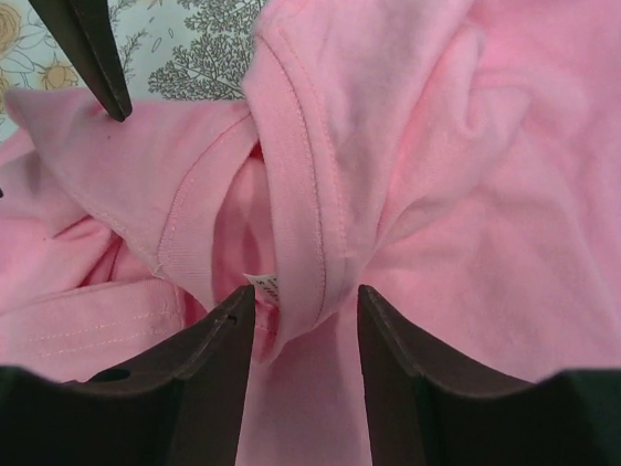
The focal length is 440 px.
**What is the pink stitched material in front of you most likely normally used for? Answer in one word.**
Clothing

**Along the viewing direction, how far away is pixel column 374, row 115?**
Roughly 13.7 centimetres.

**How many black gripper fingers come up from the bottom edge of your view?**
Two fingers

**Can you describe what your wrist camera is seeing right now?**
A pink piece of fabric with stitched hems lies crumpled and folded over itself, filling most of the view. Two black gripper fingers reach in from the bottom on either side of a raised fold, and another dark, tapered object comes in from the top left. Behind the fabric is a pale surface printed with flowers and leaves.

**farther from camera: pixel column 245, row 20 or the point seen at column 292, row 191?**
Pixel column 245, row 20.

